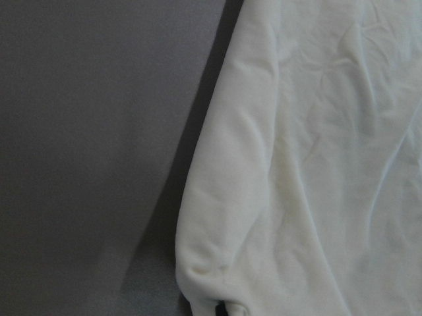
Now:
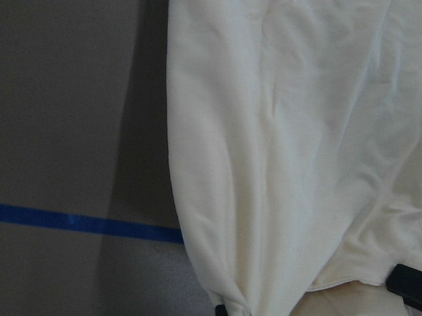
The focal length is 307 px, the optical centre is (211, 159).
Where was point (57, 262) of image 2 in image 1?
out of view
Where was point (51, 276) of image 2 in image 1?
out of view
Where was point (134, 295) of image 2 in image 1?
out of view
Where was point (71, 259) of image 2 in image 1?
out of view
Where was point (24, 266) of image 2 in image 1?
out of view
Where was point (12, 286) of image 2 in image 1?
out of view
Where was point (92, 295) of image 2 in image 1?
out of view
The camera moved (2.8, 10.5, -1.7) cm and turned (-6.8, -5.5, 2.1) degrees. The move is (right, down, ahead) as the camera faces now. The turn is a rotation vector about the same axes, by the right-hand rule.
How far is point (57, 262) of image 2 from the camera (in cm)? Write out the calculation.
Match in image 1: out of view, so can't triangulate
Estimated depth ≈ 18.1 cm
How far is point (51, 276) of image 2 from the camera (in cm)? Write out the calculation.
Match in image 1: out of view, so can't triangulate
Estimated depth ≈ 18.1 cm
